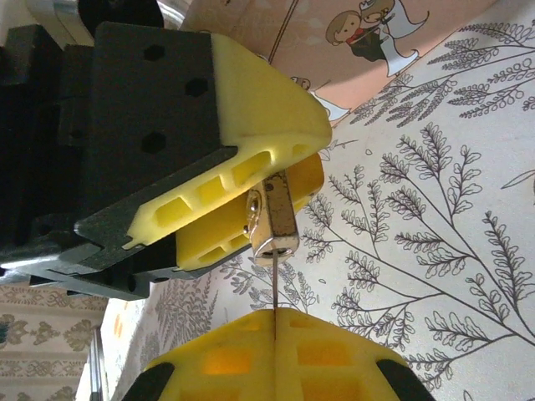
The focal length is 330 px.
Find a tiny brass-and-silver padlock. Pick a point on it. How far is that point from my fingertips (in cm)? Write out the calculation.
Where the fingertips would meet: pixel (274, 324), depth ≈ 9.3 cm
Tiny brass-and-silver padlock: pixel (276, 219), depth ≈ 8.8 cm
Ahead = object depth - fingertip depth = 8.8 - 9.3 = -0.5 cm
Right of the fingertips ≈ 0.1 cm
Down from the fingertips ≈ -3.0 cm
Straight-line distance = sqrt(ahead^2 + right^2 + down^2) = sqrt((-0.5)^2 + 0.1^2 + (-3.0)^2) = 3.0 cm
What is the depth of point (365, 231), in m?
0.133
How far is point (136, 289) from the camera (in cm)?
12.2
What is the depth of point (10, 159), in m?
0.079
